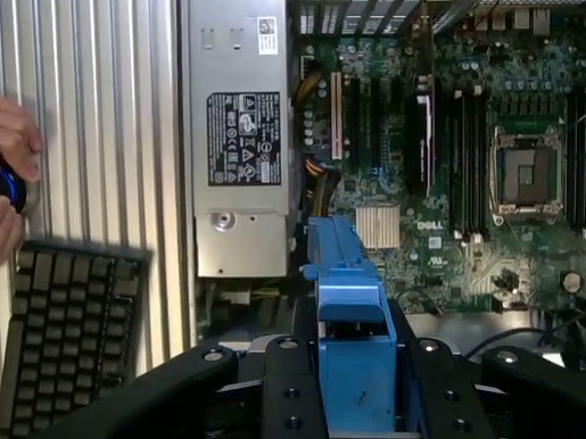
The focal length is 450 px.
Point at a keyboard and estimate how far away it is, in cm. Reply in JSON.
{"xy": [75, 306], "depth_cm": 44.8}
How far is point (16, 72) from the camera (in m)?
0.472
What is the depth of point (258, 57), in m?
0.306
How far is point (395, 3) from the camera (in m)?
0.364
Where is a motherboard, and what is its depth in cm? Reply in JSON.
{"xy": [464, 137], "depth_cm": 44.8}
